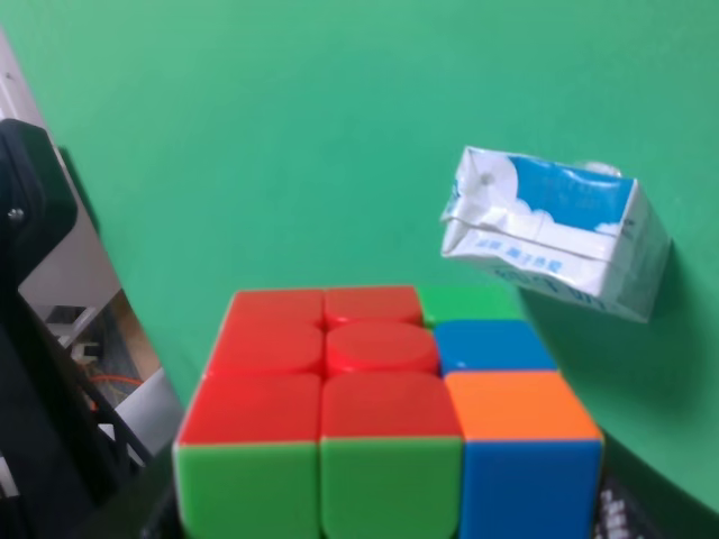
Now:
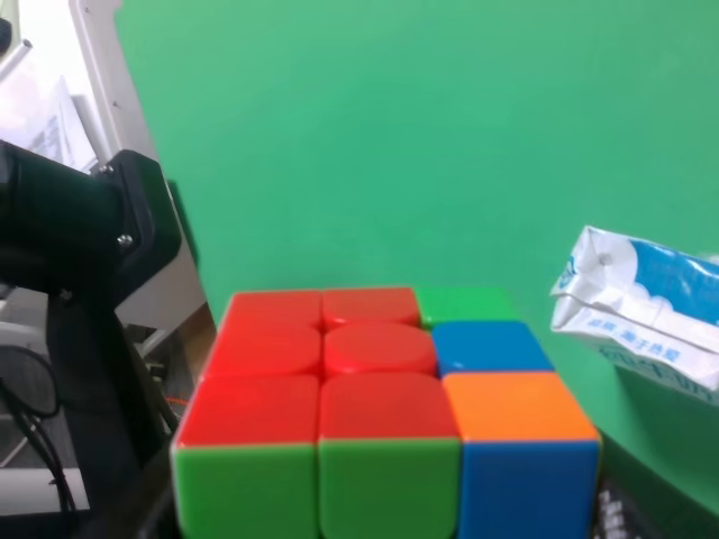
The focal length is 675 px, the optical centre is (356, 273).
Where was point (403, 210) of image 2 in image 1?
[304, 155]
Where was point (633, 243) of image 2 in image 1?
[511, 159]
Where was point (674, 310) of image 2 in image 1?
[554, 221]
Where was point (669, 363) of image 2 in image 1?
[552, 274]
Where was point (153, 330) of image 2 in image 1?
[82, 309]
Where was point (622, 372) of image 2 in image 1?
[526, 293]
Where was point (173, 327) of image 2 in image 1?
[102, 304]
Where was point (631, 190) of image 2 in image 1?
[523, 111]
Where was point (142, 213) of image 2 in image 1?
[30, 185]
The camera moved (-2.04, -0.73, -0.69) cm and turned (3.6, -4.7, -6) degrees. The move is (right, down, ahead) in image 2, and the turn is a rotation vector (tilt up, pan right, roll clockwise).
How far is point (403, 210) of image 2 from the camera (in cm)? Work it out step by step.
Match in image 1: (304, 155)
Lens distortion: small
Without the rotation = (304, 155) rotated by (-3.6, 4.7, 6) degrees = (370, 197)
Parallax in x = 370 - 403 = -33 px
Pixels from centre = 370 - 356 = 14 px
Depth = (focal length × move right - pixels from centre × move ahead) / parallax = (675 × (-2.04) - 14 × (-0.69)) / (-33) = (-1377 - (-9.66)) / (-33) = -1367.34 / (-33) = 41.4 cm
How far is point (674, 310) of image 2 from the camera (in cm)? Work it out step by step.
Match in image 1: (554, 221)
Lens distortion: small
Without the rotation = (554, 221) rotated by (-3.6, 4.7, 6) degrees = (618, 287)
Parallax in x = 618 - 674 = -56 px
Pixels from centre = 618 - 356 = 262 px
Depth = (focal length × move right - pixels from centre × move ahead) / parallax = (675 × (-2.04) - 262 × (-0.69)) / (-56) = (-1377 - (-180.78)) / (-56) = -1196.22 / (-56) = 21.4 cm
